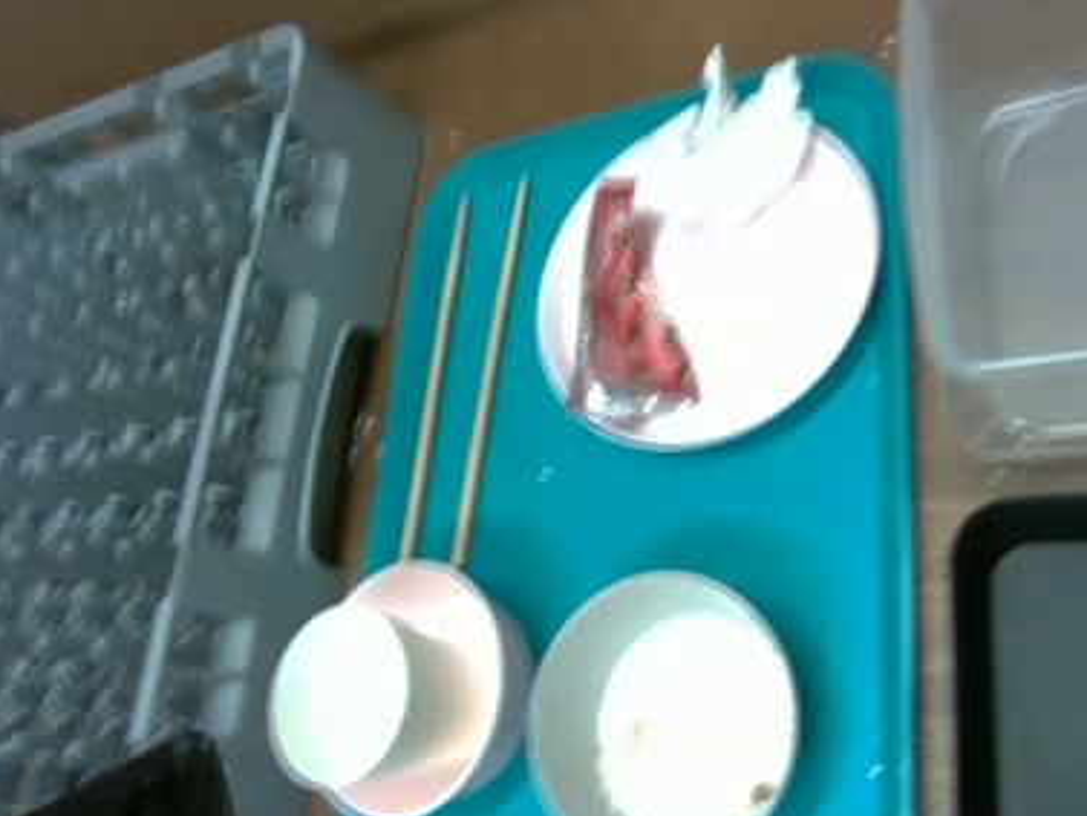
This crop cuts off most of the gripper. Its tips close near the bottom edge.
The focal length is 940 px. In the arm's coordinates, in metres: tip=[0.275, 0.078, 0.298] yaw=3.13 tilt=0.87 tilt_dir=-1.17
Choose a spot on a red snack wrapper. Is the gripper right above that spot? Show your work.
Red snack wrapper: pixel (632, 376)
Where the gripper would land: (1014, 781)
Gap right in the picture ≈ -0.162 m
Gap up in the picture ≈ 0.193 m
Picture right, in the arm's axes = (cos(yaw), sin(yaw)) = (cos(3.13), sin(3.13)) = (-1.000, 0.012)
Picture up, in the arm's axes = (-sin(yaw), cos(yaw)) = (-0.012, -1.000)
Move = gap right * picture right + gap up * picture up = -0.162 * (-1.000, 0.012) + 0.193 * (-0.012, -1.000) = (0.160, -0.195) m
Goal = tip + move = (0.275, 0.078) + (0.160, -0.195) = (0.435, -0.117) m
Distance to move = sqrt(0.160^2 + (-0.195)^2) = 0.252 m
Lined up (within 0.02 m)? 0.252 >= 0.02, so no
